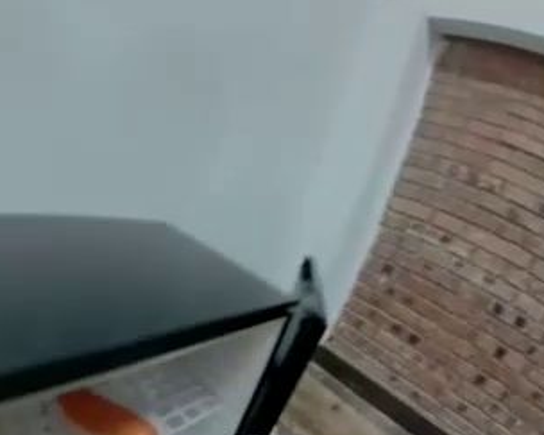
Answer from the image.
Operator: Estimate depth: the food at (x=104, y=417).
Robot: ~0.232 m
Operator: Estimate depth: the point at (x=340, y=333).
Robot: ~1.000 m
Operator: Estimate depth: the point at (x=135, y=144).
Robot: ~0.470 m
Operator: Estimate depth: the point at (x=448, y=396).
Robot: ~0.700 m
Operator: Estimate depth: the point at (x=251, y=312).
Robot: ~0.263 m
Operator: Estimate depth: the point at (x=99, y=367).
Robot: ~0.133 m
